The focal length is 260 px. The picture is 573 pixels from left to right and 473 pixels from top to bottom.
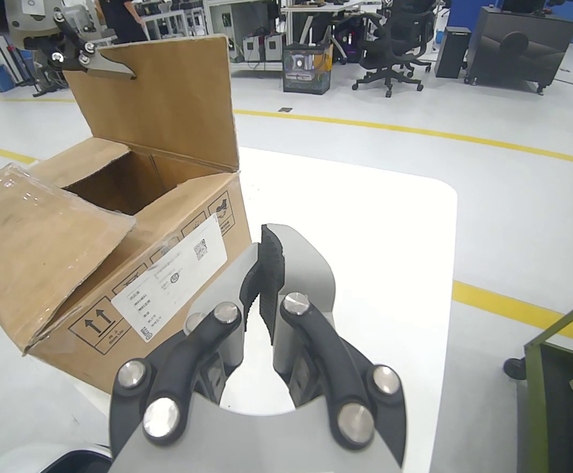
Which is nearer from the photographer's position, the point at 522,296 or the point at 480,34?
the point at 522,296

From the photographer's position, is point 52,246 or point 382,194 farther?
point 382,194

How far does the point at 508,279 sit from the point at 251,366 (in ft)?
4.260

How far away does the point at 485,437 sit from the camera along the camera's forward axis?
0.734 m

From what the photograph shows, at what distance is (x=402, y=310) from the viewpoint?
1.112 ft

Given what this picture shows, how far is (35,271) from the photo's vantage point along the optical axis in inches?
7.34

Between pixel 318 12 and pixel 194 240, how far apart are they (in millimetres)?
3427

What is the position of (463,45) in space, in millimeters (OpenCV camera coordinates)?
(2003, -2149, 2966)

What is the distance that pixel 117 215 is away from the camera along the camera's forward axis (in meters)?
0.225

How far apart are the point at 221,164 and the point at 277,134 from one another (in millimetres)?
2025

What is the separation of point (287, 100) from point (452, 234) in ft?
8.902

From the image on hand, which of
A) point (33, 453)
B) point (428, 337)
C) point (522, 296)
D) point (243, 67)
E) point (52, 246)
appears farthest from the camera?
point (243, 67)

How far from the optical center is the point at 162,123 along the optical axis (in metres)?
0.297

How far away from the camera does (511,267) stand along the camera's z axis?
1.177 m

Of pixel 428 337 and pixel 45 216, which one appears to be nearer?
pixel 45 216

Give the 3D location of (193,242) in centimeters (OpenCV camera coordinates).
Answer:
(-10.3, 0.9, 26.8)

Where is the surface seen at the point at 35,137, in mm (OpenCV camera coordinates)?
(-2695, -1077, 2436)

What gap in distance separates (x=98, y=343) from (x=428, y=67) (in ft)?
14.354

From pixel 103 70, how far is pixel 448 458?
113.9 centimetres

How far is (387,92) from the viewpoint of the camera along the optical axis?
2.688m

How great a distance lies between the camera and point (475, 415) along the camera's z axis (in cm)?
77.7

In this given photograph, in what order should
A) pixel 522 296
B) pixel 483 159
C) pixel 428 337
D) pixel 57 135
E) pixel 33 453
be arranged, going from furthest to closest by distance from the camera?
pixel 57 135, pixel 483 159, pixel 522 296, pixel 33 453, pixel 428 337

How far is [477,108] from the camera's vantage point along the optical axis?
2463 mm
